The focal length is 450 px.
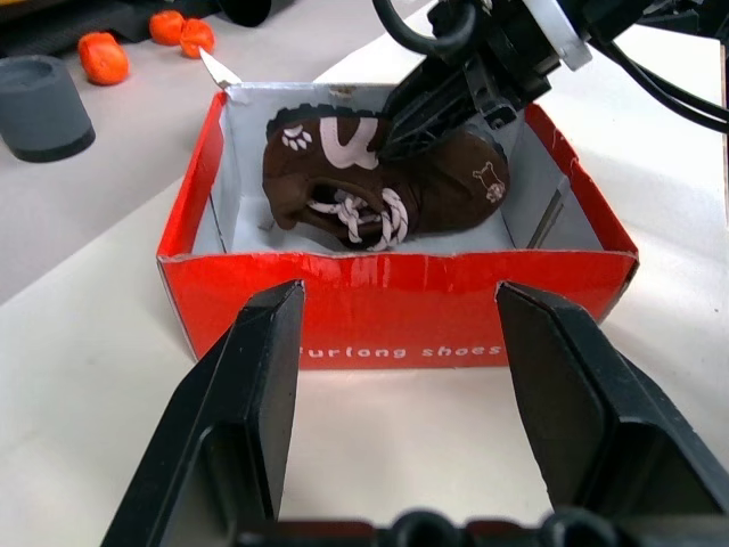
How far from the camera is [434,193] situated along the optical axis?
0.859 ft

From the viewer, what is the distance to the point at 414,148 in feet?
0.805

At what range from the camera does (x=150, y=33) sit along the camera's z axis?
48.7cm

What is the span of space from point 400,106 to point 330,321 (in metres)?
0.130

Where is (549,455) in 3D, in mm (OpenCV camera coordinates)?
(31, 31, 75)

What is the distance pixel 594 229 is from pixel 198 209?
19.0cm

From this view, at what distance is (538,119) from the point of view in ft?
0.877

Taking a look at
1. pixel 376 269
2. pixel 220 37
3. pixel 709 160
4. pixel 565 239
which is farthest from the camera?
pixel 220 37

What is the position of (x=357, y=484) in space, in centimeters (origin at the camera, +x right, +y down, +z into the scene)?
(-0.3, 8.3, 17.7)

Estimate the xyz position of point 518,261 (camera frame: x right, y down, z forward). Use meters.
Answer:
(0.063, -0.005, 0.182)

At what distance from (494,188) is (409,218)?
0.177 ft

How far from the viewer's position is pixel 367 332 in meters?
0.204

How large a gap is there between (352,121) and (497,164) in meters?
0.087

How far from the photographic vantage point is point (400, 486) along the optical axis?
6.96 inches

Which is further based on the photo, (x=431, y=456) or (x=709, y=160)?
(x=709, y=160)

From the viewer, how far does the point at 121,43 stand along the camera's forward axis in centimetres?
49.8

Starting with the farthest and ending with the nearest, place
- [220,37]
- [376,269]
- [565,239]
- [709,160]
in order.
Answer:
[220,37]
[709,160]
[565,239]
[376,269]

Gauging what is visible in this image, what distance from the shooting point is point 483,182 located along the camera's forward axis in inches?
10.22

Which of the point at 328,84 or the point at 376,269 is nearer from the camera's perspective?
the point at 376,269

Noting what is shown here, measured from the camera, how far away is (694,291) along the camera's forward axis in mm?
265

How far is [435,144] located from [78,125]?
0.286 metres

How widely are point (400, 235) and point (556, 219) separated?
0.282 ft

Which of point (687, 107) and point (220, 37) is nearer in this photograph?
point (687, 107)
